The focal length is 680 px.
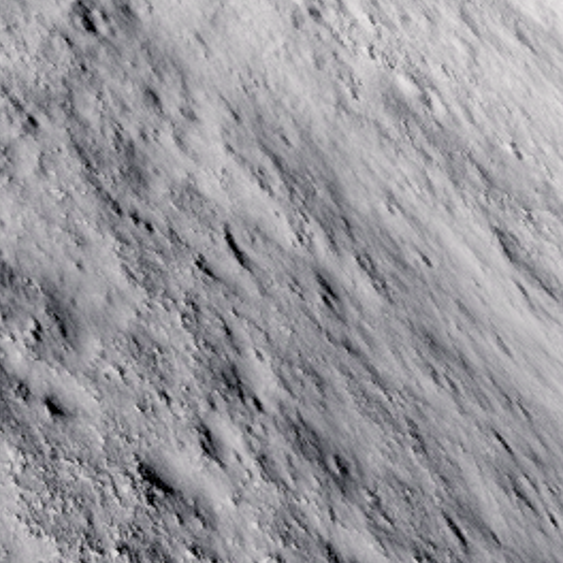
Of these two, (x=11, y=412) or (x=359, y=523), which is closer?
(x=11, y=412)

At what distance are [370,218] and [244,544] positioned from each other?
32.0ft

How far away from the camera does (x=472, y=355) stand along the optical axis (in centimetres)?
1444

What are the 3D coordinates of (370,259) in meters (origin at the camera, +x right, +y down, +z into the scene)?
(1.69, -0.45, 14.62)

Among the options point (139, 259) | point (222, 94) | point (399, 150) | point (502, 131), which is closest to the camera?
point (139, 259)

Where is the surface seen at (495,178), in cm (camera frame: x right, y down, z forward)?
(636, -318, 2286)

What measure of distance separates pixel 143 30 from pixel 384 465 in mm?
10615

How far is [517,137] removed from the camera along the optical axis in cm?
2573

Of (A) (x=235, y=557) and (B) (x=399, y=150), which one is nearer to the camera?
(A) (x=235, y=557)

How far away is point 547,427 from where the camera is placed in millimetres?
14166

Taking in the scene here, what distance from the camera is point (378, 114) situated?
817 inches

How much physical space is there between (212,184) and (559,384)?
8.72m

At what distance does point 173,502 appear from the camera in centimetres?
729

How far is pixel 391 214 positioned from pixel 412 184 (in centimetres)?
244

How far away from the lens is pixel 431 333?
14.0 meters

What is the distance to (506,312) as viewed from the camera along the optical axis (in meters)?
16.9

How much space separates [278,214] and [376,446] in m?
5.07

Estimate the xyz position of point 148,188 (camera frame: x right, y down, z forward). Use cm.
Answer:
(-228, -156, 1131)

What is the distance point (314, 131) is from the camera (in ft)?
57.3

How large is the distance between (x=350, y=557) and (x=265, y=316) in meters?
3.83

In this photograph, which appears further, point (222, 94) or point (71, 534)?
point (222, 94)

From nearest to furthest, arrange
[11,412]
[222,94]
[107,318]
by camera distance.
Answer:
[11,412] < [107,318] < [222,94]

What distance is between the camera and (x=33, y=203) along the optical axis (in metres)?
9.19
